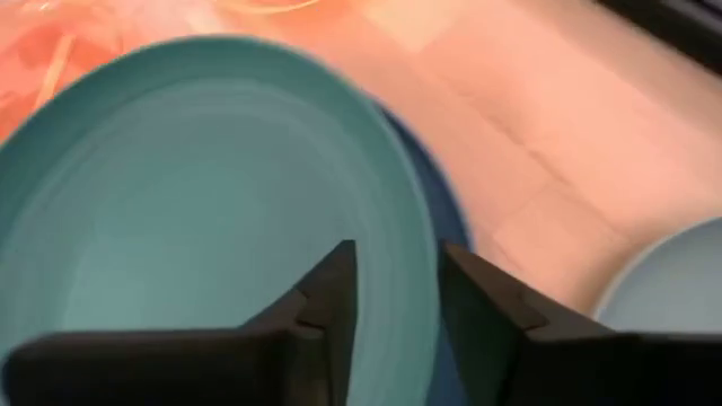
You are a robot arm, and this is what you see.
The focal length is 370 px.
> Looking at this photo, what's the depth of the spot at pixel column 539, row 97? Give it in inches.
Close to 8.0in.
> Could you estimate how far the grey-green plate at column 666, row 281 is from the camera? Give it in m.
0.165m or so.
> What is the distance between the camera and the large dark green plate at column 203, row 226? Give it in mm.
208mm, roughly.
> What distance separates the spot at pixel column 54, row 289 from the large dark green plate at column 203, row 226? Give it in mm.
That's roughly 95mm.
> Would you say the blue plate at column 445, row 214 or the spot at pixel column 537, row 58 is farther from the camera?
The spot at pixel column 537, row 58, it's more distant.
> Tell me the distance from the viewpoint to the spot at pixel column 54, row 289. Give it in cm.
The spot at pixel column 54, row 289 sits about 20.9cm away.
